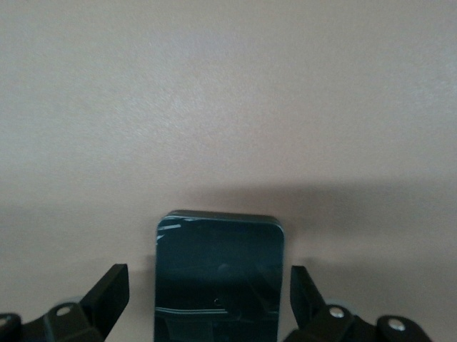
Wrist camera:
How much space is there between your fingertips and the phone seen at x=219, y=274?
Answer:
Around 8 millimetres, I'd say.
